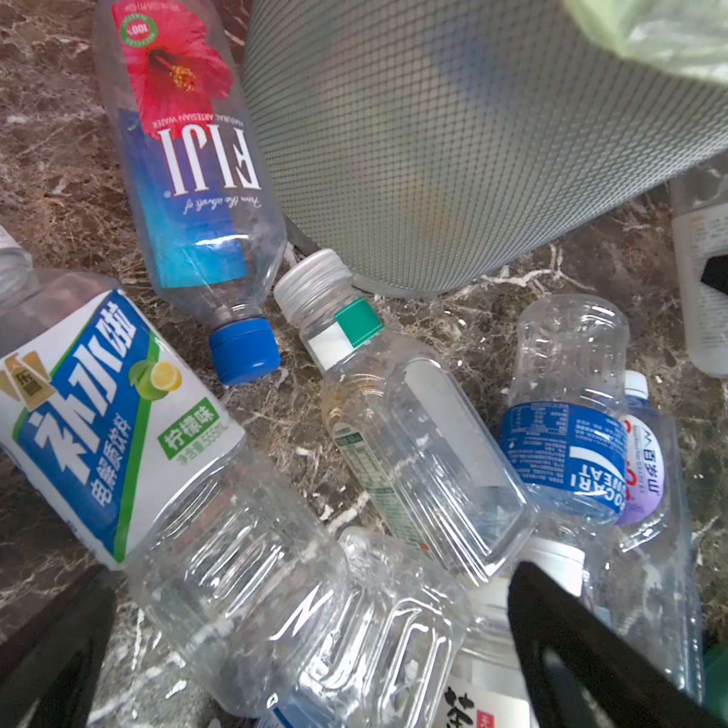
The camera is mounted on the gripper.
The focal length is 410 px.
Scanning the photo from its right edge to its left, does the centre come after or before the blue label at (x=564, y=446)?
after
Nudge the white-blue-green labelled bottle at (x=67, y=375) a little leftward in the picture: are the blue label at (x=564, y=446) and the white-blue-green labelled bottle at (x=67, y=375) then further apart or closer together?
further apart
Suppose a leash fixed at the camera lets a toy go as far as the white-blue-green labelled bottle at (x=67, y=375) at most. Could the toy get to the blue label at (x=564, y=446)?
no
